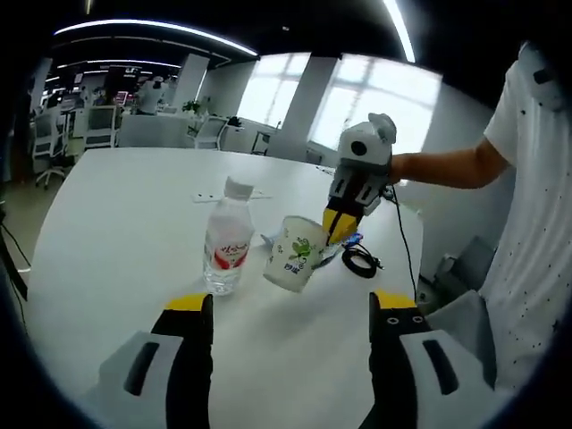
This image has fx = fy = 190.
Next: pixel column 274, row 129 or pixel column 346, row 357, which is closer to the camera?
Pixel column 346, row 357 is closer to the camera.
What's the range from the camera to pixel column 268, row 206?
It's 0.60 m away.
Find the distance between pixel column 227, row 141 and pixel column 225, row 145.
Roughly 0.07 m in a straight line.
